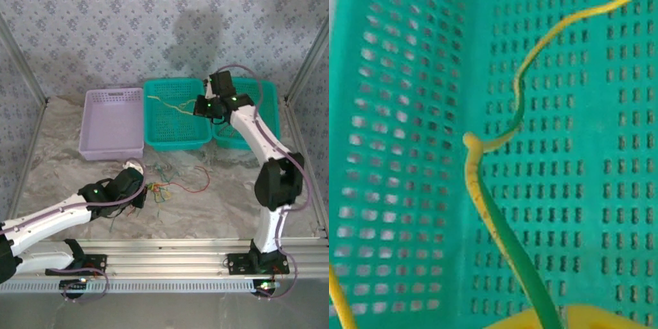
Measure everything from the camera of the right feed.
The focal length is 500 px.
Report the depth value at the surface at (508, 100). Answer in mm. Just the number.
354
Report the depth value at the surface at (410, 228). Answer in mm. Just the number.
328
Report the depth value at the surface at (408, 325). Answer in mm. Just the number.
317
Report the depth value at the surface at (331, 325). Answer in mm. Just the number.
284
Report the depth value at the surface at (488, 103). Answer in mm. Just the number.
363
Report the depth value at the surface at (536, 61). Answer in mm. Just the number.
349
